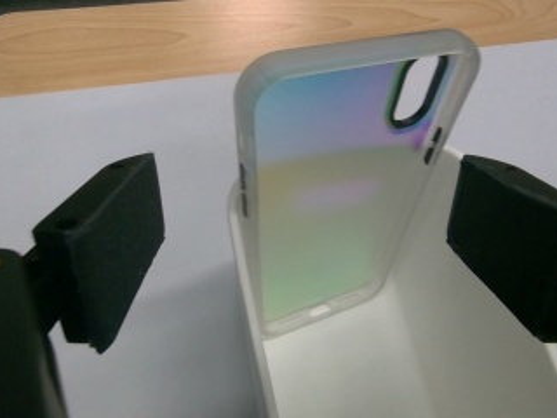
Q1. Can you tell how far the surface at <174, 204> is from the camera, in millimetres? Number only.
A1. 225

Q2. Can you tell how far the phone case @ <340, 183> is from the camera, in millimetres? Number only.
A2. 144

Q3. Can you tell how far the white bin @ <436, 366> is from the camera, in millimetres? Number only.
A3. 187

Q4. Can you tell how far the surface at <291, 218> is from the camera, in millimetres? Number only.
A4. 147

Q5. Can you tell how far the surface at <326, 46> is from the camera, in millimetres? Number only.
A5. 98

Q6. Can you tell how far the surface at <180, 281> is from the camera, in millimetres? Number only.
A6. 208

